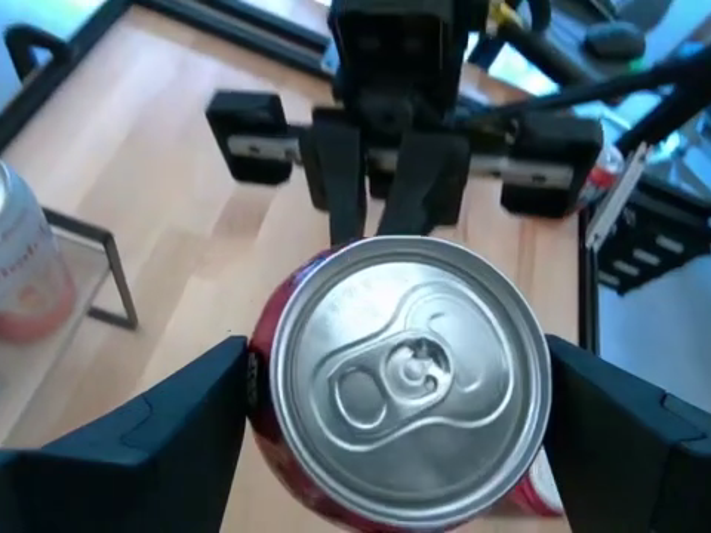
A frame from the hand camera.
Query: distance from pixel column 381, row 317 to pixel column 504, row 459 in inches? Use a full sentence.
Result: The 3D distance between pixel column 381, row 317 and pixel column 504, row 459 comes to 1.3 inches.
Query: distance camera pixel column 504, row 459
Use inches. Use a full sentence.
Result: Pixel column 504, row 459 appears at a camera distance of 3.3 inches.
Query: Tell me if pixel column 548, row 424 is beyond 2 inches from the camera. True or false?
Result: true
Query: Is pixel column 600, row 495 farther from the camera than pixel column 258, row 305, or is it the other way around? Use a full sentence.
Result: Of the two, pixel column 600, row 495 and pixel column 258, row 305, the farther is pixel column 258, row 305.
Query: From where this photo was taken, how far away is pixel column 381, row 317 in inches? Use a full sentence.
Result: The estimated depth of pixel column 381, row 317 from the camera is 3.6 inches.
